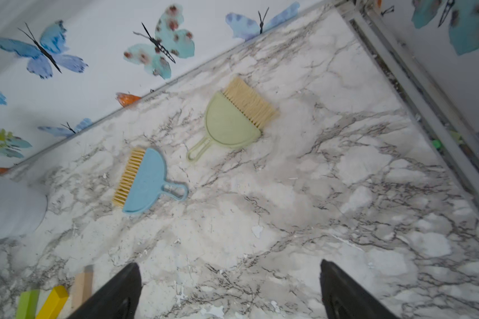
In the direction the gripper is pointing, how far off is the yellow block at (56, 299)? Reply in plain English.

The approach depth from the fingertips to the yellow block at (56, 299) is about 0.130 meters.

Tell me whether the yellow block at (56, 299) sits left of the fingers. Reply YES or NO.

YES

